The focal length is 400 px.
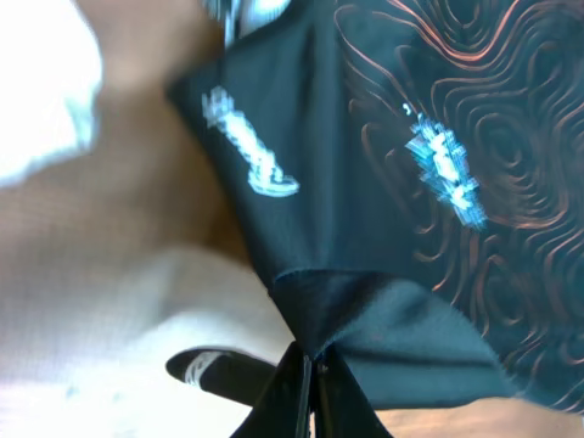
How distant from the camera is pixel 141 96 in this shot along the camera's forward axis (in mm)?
345

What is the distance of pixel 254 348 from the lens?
1.311ft

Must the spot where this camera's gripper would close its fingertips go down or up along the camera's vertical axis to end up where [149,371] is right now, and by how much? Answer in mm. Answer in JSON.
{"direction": "down", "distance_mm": 106}

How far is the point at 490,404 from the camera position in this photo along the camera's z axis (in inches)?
20.12

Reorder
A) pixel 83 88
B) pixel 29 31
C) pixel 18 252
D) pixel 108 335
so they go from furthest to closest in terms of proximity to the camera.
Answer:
pixel 108 335
pixel 18 252
pixel 83 88
pixel 29 31

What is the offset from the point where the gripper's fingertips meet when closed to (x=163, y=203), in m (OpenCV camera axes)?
(-0.118, -0.047, 0.264)

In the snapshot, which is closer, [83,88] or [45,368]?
[83,88]

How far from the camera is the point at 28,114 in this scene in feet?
0.837

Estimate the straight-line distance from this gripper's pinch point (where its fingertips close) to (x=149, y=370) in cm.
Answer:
32.2

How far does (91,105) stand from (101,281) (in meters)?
0.148

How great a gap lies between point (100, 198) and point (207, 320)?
14.5 centimetres

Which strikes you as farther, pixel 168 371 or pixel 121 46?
pixel 168 371

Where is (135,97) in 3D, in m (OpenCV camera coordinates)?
(-0.133, -0.103, 0.344)

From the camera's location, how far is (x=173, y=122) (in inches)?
13.99

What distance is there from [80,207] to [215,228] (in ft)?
0.369

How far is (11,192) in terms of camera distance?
32.2 cm

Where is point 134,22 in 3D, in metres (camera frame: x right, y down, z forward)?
(-0.132, -0.165, 0.338)

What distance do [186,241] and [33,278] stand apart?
123 millimetres

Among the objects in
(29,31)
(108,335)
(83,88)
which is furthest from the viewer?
(108,335)

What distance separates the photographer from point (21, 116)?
0.832 ft

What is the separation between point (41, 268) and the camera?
0.333m

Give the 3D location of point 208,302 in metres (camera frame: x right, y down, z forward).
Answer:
(-0.078, 0.079, 0.380)

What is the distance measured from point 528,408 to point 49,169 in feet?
2.120

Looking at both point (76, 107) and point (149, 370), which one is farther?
point (149, 370)

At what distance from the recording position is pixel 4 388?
33.3cm

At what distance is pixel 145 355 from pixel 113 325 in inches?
1.58
